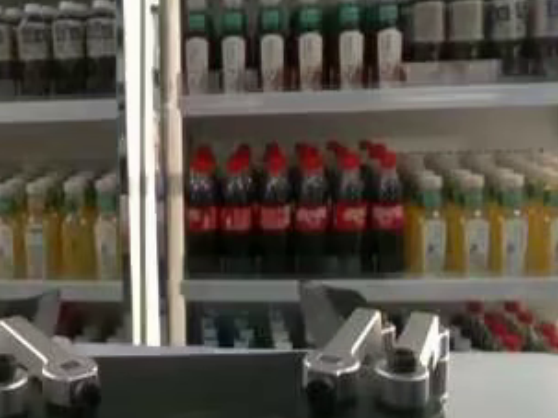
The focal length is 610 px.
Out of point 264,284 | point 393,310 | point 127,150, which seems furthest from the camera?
point 393,310

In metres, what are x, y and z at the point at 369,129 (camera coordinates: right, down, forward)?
(0.208, -0.192, 1.522)

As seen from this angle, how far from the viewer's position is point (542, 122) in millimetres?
1554

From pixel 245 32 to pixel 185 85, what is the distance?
16.0 cm

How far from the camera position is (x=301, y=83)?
1.202 meters

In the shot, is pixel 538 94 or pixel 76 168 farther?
pixel 76 168

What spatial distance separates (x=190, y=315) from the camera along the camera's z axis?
1.346 metres

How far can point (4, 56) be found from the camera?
1.170m

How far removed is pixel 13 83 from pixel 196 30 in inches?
15.64

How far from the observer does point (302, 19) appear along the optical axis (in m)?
1.190

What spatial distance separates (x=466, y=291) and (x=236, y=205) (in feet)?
1.456

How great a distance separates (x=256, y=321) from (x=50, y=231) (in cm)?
48.8

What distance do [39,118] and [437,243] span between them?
0.798 meters

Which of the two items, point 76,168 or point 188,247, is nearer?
point 188,247

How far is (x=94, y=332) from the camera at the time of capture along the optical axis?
1.309 m

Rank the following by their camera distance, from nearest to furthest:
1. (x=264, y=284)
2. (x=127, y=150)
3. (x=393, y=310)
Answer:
(x=127, y=150) → (x=264, y=284) → (x=393, y=310)

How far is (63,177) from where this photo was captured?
1.273 metres

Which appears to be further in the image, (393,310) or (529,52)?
(393,310)

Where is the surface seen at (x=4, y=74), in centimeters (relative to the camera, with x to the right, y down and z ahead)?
(-56.8, -27.8, 117.9)

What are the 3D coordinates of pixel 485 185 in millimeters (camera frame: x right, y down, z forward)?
(379, -48, 1238)

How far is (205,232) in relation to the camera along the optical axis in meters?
1.182

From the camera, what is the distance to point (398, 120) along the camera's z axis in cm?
152.6

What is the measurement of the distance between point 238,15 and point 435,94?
1.302 ft
